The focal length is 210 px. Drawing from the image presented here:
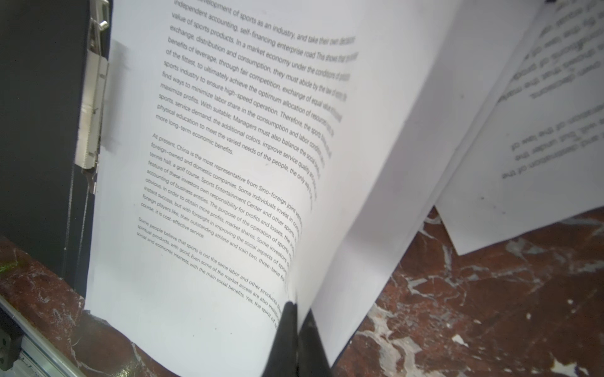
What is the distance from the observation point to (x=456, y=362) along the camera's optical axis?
0.419 ft

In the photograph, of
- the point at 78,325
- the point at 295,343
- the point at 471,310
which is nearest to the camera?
the point at 295,343

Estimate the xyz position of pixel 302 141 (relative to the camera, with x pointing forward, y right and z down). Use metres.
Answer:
(0.124, 0.005, -0.026)

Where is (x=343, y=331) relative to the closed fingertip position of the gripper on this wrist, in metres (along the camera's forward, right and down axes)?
(0.044, 0.033, 0.036)

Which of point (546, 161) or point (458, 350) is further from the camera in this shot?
point (458, 350)

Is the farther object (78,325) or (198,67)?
(78,325)

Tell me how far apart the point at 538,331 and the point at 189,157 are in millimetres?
223

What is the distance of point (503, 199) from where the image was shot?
0.351 ft

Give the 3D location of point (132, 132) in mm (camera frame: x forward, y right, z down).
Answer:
(150, -114, -38)

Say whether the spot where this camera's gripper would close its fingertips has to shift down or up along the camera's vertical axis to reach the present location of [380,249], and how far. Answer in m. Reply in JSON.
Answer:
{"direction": "up", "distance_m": 0.018}

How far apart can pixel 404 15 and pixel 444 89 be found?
3.7cm

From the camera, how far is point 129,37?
13.6 centimetres

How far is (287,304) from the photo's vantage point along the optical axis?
0.090 m

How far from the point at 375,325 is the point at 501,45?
151 mm

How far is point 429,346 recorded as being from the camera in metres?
0.130

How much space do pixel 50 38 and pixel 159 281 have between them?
0.195 metres

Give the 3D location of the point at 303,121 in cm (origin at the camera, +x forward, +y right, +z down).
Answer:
(12.2, 0.5, -3.6)

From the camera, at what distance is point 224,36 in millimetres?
122

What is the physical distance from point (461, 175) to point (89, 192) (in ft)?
0.882

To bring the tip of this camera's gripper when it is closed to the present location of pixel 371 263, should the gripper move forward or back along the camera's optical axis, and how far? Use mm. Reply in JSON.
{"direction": "forward", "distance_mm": 30}

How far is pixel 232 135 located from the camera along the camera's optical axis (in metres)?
0.134

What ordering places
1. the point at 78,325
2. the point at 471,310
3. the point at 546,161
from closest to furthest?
the point at 546,161 < the point at 471,310 < the point at 78,325

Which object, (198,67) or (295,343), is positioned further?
(198,67)

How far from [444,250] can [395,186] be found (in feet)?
0.148

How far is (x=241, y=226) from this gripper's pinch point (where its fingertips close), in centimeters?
6.8

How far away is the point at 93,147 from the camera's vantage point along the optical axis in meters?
0.142

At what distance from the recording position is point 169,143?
0.477 feet
